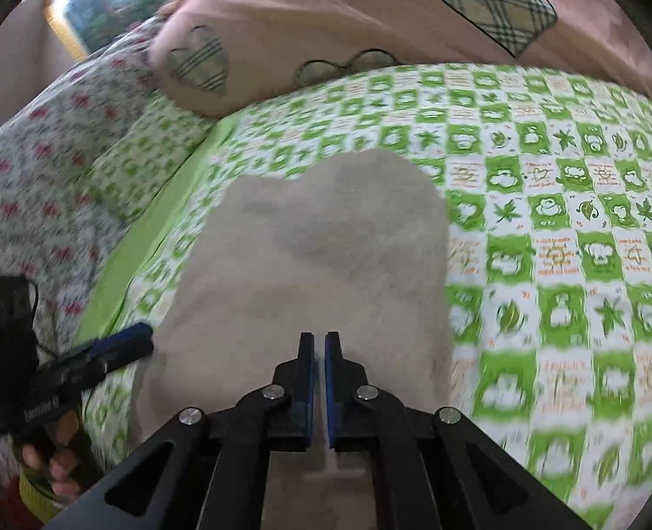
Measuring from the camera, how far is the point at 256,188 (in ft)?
0.786

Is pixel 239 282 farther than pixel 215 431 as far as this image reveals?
Yes

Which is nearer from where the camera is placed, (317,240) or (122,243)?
(317,240)

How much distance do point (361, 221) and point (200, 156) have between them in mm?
510

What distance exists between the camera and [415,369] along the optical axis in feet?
0.349

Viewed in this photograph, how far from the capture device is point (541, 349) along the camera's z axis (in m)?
0.118

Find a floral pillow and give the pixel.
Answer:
[37,167]

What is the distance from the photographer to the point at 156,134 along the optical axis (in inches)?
19.87

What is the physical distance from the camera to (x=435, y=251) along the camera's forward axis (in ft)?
0.461

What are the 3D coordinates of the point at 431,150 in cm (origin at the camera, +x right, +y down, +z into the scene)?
(11.2, -12.1, 24.8)

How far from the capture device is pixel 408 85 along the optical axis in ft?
1.011

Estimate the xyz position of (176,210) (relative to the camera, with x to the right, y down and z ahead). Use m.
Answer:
(-0.273, -0.101, 0.428)

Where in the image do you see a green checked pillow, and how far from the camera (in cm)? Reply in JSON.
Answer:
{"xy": [145, 150], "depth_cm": 49.8}

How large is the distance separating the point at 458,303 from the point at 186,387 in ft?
0.614

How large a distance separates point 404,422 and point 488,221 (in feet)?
0.622

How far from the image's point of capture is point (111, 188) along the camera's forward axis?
1.532ft

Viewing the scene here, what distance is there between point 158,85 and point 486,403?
88.1 cm

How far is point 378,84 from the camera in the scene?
0.336 m
